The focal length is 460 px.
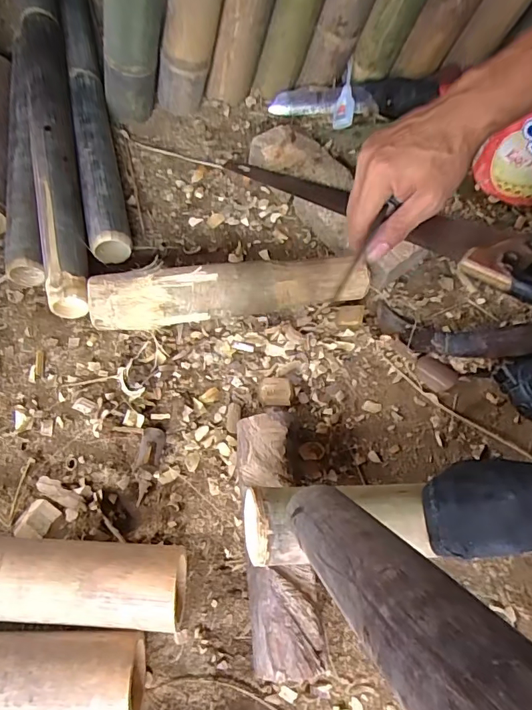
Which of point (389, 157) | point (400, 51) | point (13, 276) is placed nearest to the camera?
point (389, 157)

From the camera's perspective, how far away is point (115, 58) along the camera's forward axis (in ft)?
2.213

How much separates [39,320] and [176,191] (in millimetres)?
288

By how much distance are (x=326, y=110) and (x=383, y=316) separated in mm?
389

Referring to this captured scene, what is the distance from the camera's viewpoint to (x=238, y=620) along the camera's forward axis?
1.581ft

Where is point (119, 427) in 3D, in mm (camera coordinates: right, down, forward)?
(-183, 92, 546)

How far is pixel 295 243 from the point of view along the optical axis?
2.274 feet

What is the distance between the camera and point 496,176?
0.745m

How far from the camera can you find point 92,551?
16.65 inches

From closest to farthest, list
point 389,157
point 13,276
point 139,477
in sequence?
point 389,157 < point 139,477 < point 13,276

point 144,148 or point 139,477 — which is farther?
point 144,148

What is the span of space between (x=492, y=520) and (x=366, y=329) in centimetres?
29.2

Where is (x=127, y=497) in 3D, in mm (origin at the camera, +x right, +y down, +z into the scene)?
(-167, 173, 521)

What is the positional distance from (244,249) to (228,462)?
1.078ft

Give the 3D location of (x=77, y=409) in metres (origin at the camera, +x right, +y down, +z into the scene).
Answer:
(-0.243, 0.071, 0.561)

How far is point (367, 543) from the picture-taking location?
0.898ft

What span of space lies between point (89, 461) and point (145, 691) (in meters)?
0.258

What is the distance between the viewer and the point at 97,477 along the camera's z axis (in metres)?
0.522

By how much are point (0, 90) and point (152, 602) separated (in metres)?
0.805

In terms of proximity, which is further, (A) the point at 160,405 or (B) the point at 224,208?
(B) the point at 224,208

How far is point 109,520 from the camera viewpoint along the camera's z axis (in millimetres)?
503

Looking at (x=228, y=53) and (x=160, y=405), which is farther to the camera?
(x=228, y=53)

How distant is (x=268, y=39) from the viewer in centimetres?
74.9
